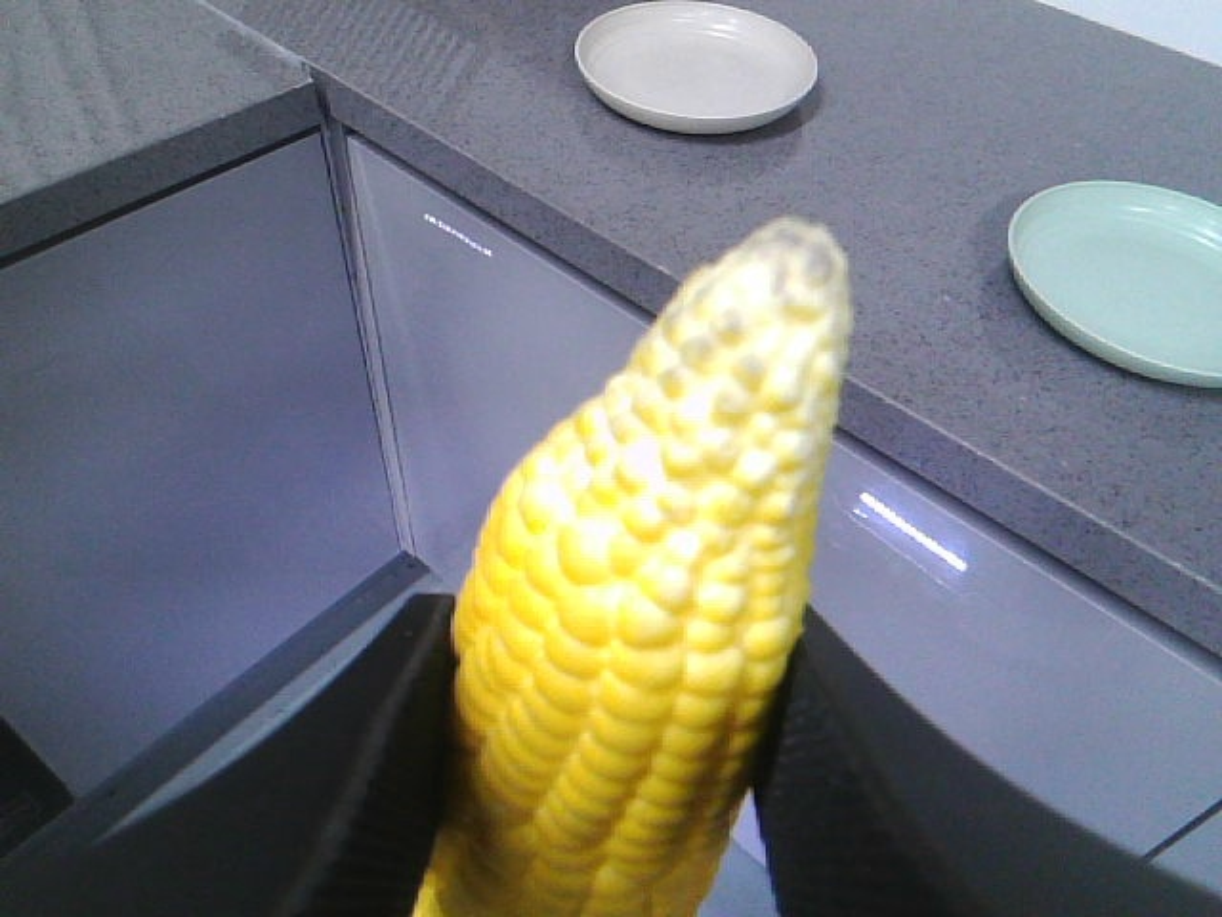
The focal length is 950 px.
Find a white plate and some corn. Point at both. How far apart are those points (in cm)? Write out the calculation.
White plate: pixel (676, 65), depth ≈ 80.8 cm
Corn: pixel (634, 593), depth ≈ 9.3 cm
Difference in the image plane ≈ 32.5 cm
Depth difference = 80.8 - 9.3 = 71.5 cm
Distance = √(difference in the image plane² + depth difference²) = √(32.5² + 71.5²) = 78.5 cm
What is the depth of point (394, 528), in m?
1.316
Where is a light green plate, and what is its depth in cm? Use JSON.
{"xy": [1114, 258], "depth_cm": 64.6}
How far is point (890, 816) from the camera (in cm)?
7.3
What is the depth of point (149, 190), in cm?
72.2
